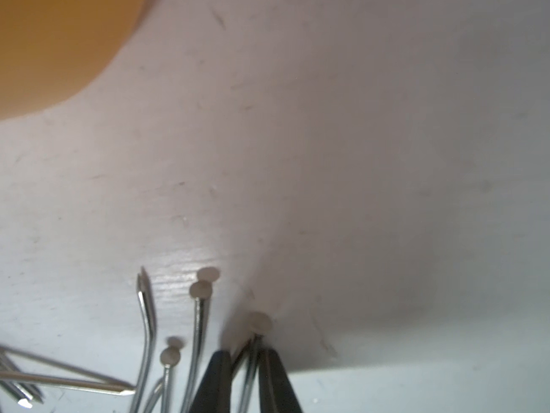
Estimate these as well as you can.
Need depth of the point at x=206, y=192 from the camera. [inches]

roughly 2.8 inches

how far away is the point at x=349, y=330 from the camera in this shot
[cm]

roughly 8.6 centimetres

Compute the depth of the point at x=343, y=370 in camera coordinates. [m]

roughly 0.092 metres

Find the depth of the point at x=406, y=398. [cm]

roughly 9.5 centimetres

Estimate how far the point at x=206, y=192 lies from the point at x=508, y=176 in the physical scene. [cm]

roughly 6.9 centimetres

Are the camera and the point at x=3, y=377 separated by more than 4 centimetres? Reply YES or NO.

YES

